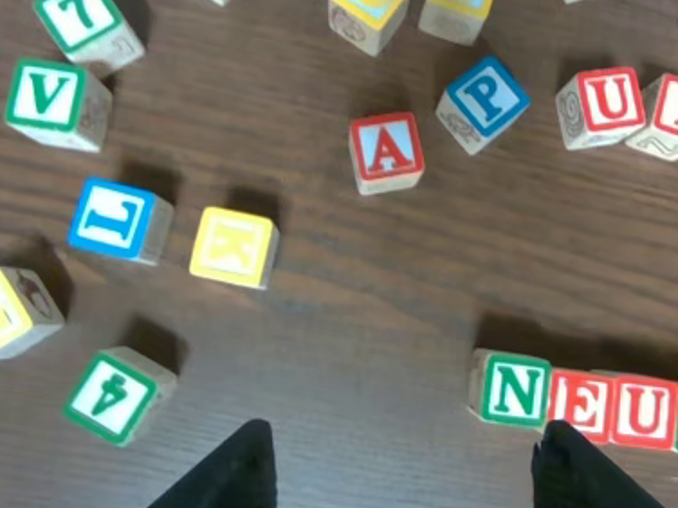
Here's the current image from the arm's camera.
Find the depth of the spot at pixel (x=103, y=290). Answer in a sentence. It's about 28.8 cm away.
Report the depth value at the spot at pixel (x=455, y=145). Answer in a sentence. I'd estimate 29.4 cm.
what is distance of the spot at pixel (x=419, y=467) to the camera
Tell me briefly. Somewhere near 27.9 cm.
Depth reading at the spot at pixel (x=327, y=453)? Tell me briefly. Close to 28.0 cm.
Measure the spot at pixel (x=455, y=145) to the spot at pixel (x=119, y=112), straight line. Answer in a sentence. They're about 16.6 cm apart.
